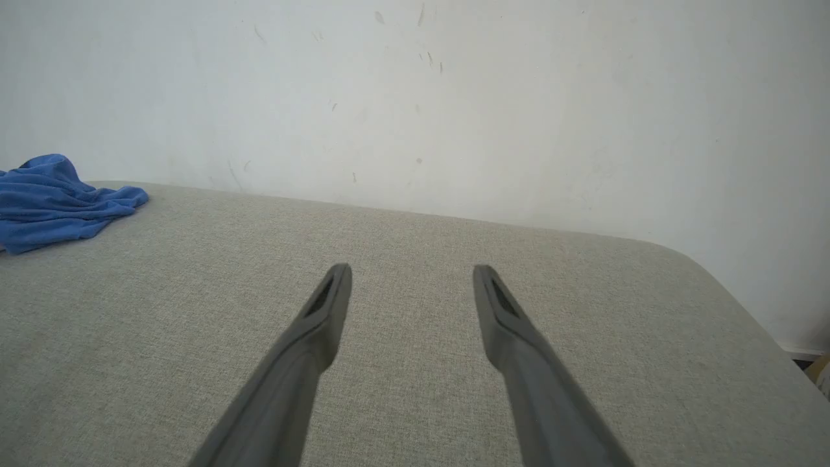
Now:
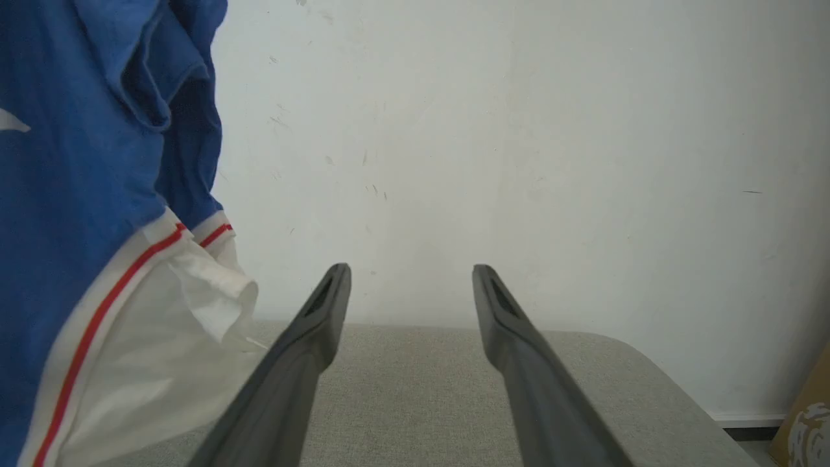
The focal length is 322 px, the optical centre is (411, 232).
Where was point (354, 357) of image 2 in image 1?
[399, 238]
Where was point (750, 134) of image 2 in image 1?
out of view
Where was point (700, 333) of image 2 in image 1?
[764, 262]
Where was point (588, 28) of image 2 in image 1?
out of view
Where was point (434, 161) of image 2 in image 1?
[505, 26]
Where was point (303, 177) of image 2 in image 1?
[348, 39]
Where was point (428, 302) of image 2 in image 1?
[474, 198]
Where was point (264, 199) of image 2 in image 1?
[304, 65]
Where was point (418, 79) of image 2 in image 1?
out of view
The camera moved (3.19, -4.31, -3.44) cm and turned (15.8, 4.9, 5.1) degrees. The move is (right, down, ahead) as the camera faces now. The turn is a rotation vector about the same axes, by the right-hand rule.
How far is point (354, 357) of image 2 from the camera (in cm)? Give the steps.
In image 1: (399, 238)
Lens distortion: small
Corrected for the turn = (399, 238) rotated by (-15.8, -4.9, -5.1) degrees = (375, 332)
Shift in y = 332 - 357 = -25 px
Pixels from centre = 332 - 232 = 100 px
Depth = (focal length * move down - pixels from centre * move ahead) / shift = (322 * (-4.31) - 100 * (-3.44)) / (-25) = (-1387.82 - (-344)) / (-25) = -1043.82 / (-25) = 41.8 cm
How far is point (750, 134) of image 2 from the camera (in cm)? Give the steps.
In image 1: out of view, so can't triangulate
Estimated depth ~ 49.5 cm
